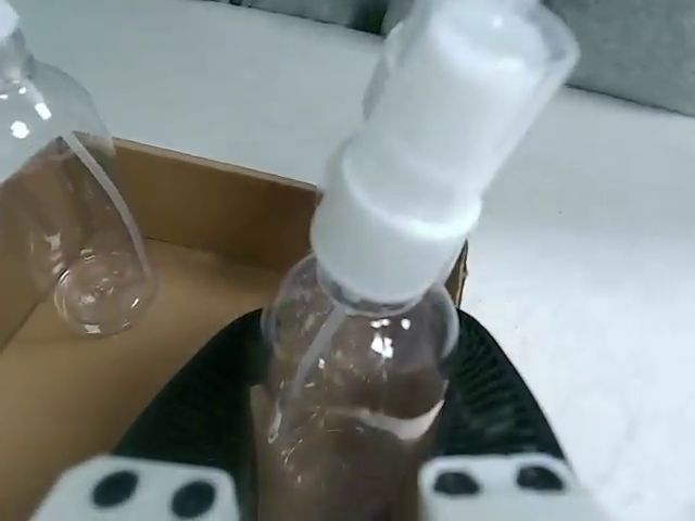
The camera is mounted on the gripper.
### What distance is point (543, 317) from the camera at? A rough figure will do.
About 9 in from the camera.

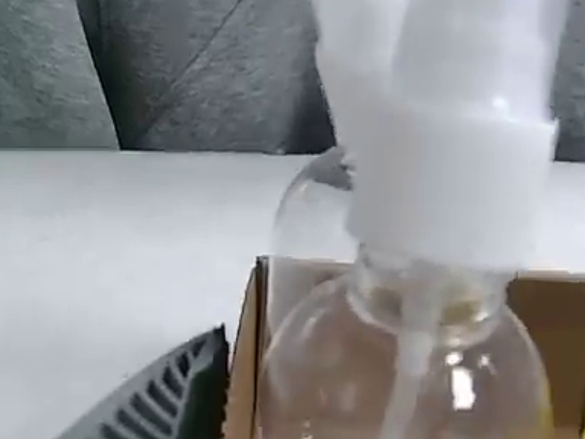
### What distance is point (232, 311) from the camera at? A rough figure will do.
About 10 in from the camera.

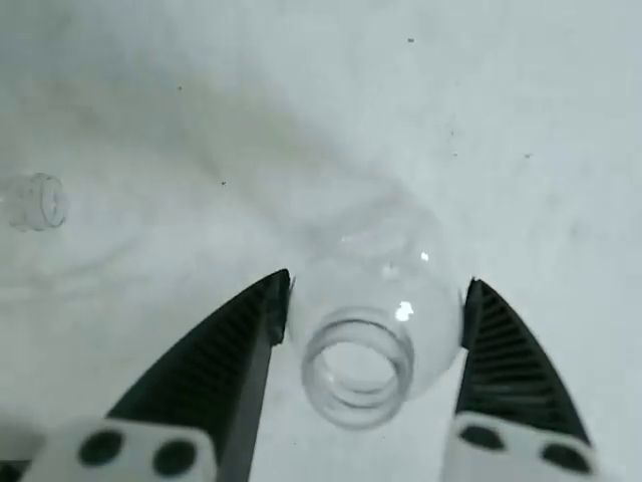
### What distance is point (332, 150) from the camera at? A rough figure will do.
About 7 in from the camera.

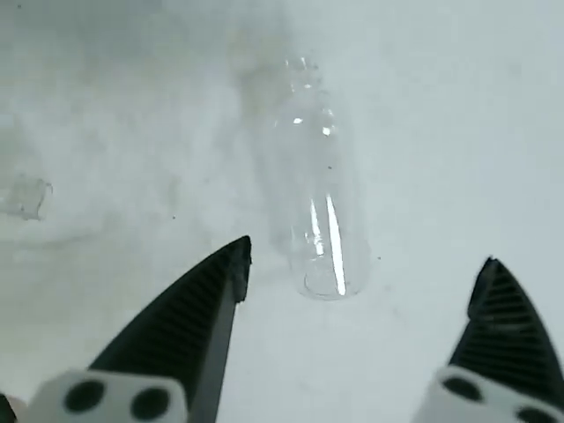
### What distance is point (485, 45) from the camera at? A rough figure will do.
About 8 in from the camera.

